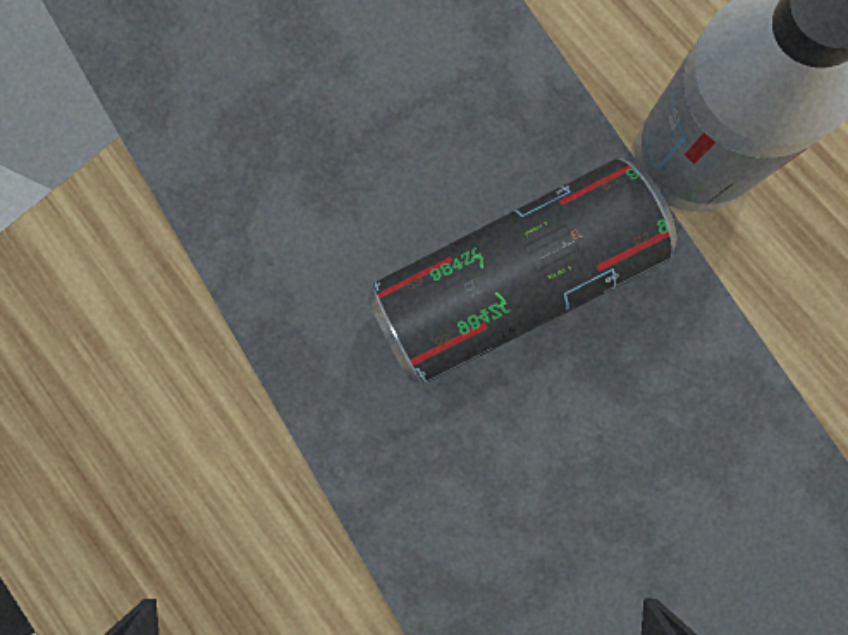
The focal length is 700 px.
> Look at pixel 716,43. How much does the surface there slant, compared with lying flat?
58 degrees
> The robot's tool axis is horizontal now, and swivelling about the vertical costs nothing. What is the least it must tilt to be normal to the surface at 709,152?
0 degrees
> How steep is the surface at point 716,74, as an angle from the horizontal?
58 degrees
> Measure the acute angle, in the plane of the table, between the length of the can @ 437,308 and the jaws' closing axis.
26 degrees
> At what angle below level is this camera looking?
83 degrees
